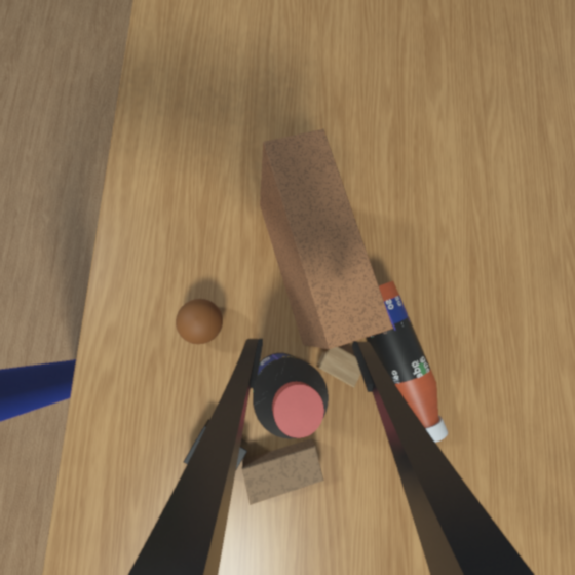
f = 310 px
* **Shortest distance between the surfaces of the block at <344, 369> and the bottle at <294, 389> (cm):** 1.1
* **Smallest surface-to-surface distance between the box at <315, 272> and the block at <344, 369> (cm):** 0.5
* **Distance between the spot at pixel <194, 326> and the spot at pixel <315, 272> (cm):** 12.2
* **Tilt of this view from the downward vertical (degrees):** 11
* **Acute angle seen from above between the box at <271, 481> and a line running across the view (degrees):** 14
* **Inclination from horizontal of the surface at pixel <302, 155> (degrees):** 0
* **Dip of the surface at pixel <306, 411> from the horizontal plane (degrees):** 0
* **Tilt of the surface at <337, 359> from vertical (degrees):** 90
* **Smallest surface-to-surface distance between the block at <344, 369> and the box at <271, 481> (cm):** 6.3
